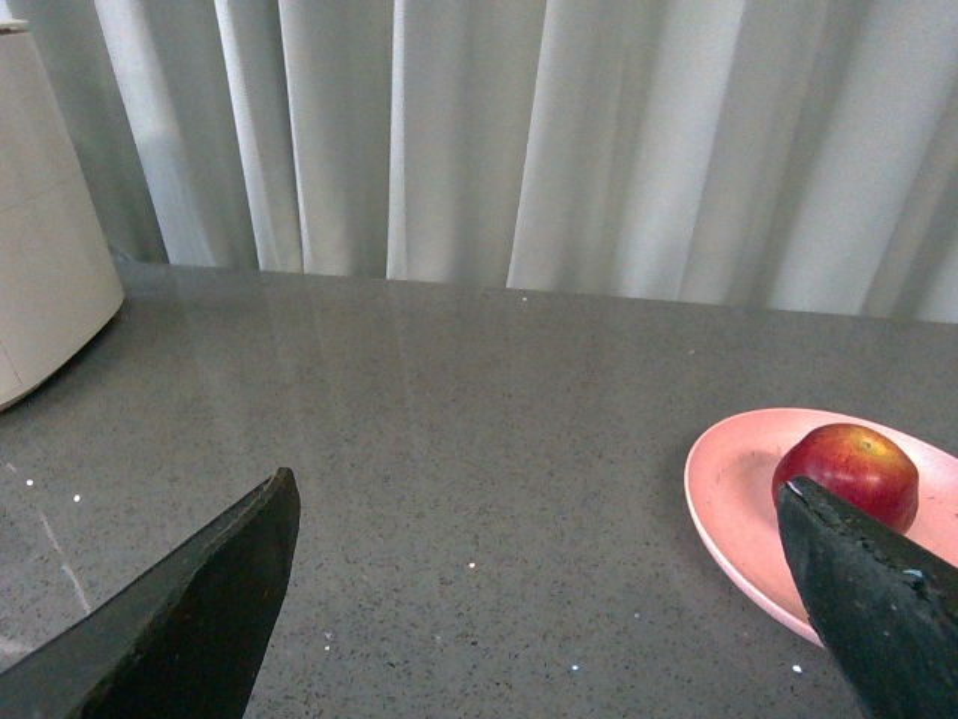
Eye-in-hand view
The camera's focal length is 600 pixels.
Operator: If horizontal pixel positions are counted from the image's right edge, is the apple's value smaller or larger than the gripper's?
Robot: Smaller
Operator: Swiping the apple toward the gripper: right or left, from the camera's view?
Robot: Left
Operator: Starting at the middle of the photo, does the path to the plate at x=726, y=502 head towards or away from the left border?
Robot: Away from
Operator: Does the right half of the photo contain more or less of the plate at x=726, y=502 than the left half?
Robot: More
